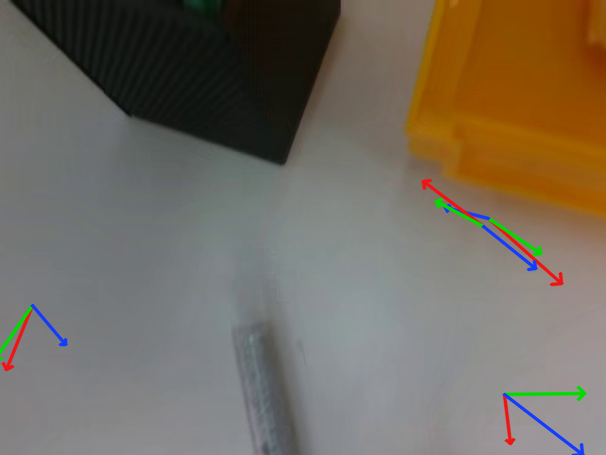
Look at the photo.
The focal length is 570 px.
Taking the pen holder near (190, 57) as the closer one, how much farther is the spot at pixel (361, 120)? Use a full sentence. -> Measured from the camera, the spot at pixel (361, 120) sits behind the pen holder near (190, 57) by 7.9 cm.
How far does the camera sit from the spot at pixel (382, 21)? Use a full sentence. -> The z-distance from the camera to the spot at pixel (382, 21) is 24.0 cm.
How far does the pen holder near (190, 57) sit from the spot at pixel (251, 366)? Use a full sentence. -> The direct distance between the spot at pixel (251, 366) and the pen holder near (190, 57) works out to 11.0 cm.
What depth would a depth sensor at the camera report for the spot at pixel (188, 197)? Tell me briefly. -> The spot at pixel (188, 197) sits 23.4 cm from the camera.
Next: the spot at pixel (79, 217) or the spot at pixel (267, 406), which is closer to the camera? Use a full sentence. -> Of the two, the spot at pixel (79, 217) and the spot at pixel (267, 406), the one nearest the camera is the spot at pixel (267, 406).
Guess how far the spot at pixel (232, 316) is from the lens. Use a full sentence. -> The estimated depth of the spot at pixel (232, 316) from the camera is 22.3 cm.
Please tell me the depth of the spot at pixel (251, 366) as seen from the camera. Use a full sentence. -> From where the picture was taken, the spot at pixel (251, 366) is about 20.8 cm away.
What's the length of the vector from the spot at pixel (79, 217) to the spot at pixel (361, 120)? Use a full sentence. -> The spot at pixel (79, 217) and the spot at pixel (361, 120) sit about 12.1 cm from each other.
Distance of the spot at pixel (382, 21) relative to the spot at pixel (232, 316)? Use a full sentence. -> The actual distance between the spot at pixel (232, 316) and the spot at pixel (382, 21) is close to 13.5 cm.
